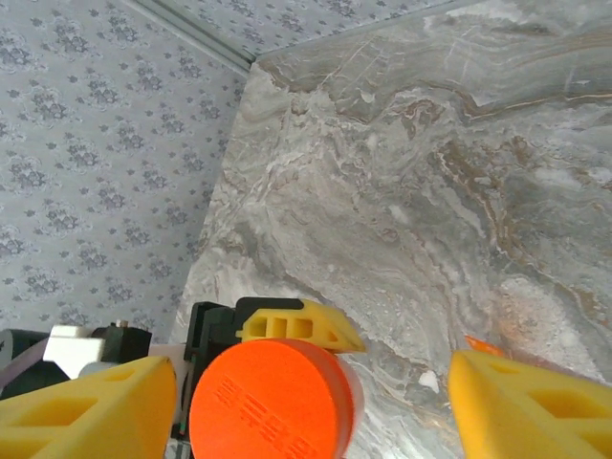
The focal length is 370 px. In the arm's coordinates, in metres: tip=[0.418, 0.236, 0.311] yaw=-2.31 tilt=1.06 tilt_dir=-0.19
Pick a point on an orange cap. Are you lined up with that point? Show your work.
Orange cap: pixel (273, 399)
Spot straight below the gripper: (568, 375)
Error right in the image ≈ -0.026 m
Error up in the image ≈ -0.007 m
Image right, in the arm's axes = (cos(yaw), sin(yaw)) = (cos(-2.31), sin(-2.31)) = (-0.674, -0.739)
Image up, in the arm's axes = (-sin(yaw), cos(yaw)) = (0.739, -0.674)
Move = error right × image right + error up × image up = -0.026 × (-0.674, -0.739) + (-0.007) × (0.739, -0.674) = (0.012, 0.024) m
New position = tip + move = (0.418, 0.236) + (0.012, 0.024) = (0.430, 0.260) m
Distance to move = √(0.012² + 0.024²) = 0.027 m
Lined up (within 0.02 m)? 0.027 ≥ 0.02, so no
